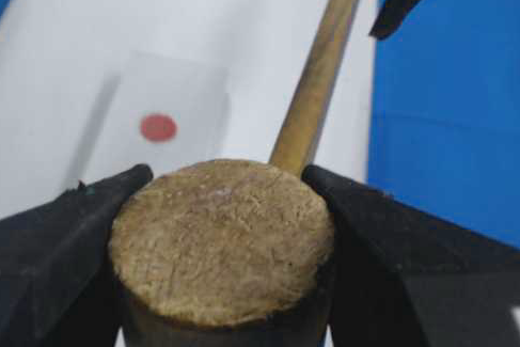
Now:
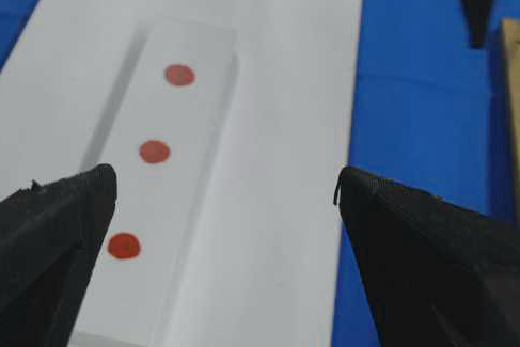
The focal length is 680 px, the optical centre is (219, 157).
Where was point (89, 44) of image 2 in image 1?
[51, 85]
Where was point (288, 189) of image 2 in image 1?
hidden
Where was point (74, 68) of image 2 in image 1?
[32, 117]
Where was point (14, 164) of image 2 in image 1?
out of view
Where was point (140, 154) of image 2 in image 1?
hidden
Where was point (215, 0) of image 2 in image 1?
[202, 26]
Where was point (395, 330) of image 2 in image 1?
on the gripper
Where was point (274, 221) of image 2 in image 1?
hidden
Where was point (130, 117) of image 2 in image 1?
hidden
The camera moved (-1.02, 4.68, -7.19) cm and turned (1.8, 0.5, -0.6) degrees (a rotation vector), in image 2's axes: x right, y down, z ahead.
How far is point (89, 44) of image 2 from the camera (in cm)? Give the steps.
In image 1: (51, 85)
Lens distortion: small
With the camera's turn undone = (51, 85) rotated by (-1.8, -0.5, 0.6) degrees = (46, 105)
Disparity in y = 105 − 44 = 61 px
Pixels from centre = 105 − 157 = -52 px
Depth = (focal length × move down − pixels from centre × move ahead) / disparity = (680 × 4.68 − (-52) × (-7.19)) / 61 = (3182.4 − 373.88) / 61 = 2808.52 / 61 = 46.0 cm
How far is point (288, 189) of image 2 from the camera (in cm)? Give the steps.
In image 1: hidden, so can't triangulate
Depth by eye ≈ 40.0 cm
